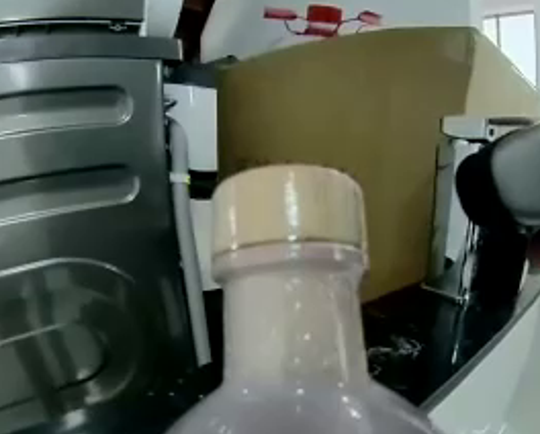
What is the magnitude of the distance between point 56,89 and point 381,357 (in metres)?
0.418

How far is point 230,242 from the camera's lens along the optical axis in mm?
96

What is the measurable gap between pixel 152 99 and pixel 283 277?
1.216 feet

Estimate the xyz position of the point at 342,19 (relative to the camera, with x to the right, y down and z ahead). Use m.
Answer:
(0.120, -0.359, 0.526)

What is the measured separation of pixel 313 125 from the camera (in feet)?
1.510

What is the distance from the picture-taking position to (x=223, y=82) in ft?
2.181

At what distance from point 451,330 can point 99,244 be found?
386mm

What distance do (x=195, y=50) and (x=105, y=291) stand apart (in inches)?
78.94

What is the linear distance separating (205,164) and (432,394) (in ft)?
3.371

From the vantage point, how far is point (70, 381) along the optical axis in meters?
0.337

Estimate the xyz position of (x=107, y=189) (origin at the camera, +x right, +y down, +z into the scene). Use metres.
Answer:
(-0.195, -0.039, 0.364)

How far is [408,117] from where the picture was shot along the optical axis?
1.131 ft

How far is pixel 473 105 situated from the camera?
11.97 inches

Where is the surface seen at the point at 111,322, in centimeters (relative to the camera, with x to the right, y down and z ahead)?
(-21.1, 12.9, 37.1)

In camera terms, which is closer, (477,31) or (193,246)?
(477,31)

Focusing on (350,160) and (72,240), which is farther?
(350,160)

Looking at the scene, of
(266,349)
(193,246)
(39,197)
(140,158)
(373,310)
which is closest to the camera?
(266,349)

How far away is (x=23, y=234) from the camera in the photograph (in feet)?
1.020

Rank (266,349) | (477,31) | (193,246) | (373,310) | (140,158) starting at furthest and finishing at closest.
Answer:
(193,246) → (140,158) → (477,31) → (373,310) → (266,349)

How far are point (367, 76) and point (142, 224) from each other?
337 millimetres

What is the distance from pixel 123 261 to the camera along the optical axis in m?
0.379

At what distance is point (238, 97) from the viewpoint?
62.4 centimetres

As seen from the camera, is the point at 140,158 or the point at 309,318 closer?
the point at 309,318
